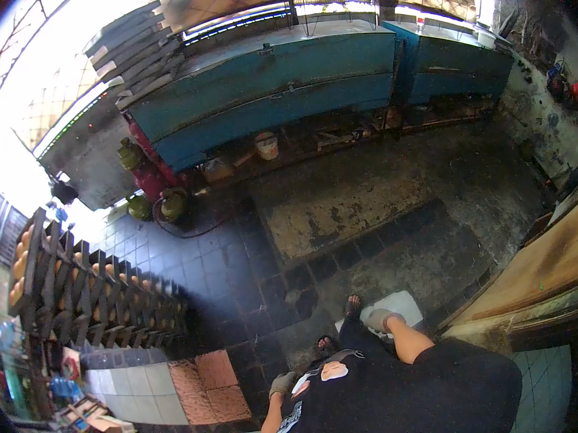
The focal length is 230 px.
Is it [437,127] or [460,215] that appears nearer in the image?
[460,215]

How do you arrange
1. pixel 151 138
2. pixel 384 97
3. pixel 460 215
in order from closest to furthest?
pixel 151 138 → pixel 460 215 → pixel 384 97

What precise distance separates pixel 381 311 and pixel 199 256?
1.60 metres

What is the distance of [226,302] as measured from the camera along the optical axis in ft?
5.26

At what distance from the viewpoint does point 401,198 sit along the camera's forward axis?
1772 millimetres

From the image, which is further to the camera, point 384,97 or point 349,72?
point 384,97

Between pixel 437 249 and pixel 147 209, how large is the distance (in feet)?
8.90

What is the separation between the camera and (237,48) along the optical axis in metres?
1.20

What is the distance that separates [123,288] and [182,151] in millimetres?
1200

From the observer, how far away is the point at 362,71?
1.54m

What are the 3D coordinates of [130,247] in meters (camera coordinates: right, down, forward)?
(-1.710, 0.330, 1.967)

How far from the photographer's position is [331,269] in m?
1.59

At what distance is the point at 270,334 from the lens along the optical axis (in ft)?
4.69

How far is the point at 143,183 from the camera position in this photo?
6.127 feet

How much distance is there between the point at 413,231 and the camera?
1596mm

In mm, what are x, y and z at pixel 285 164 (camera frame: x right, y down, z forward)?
(-34, -505, 2129)

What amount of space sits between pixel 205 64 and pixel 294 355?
1997mm

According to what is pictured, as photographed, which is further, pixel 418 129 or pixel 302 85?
pixel 418 129

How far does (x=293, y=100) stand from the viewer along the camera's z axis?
1627 millimetres

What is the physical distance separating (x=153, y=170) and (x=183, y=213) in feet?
1.72

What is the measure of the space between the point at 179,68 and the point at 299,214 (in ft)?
4.71

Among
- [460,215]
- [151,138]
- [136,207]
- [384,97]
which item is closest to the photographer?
[151,138]

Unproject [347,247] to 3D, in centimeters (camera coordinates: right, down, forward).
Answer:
(43.6, 22.9, 162.8)
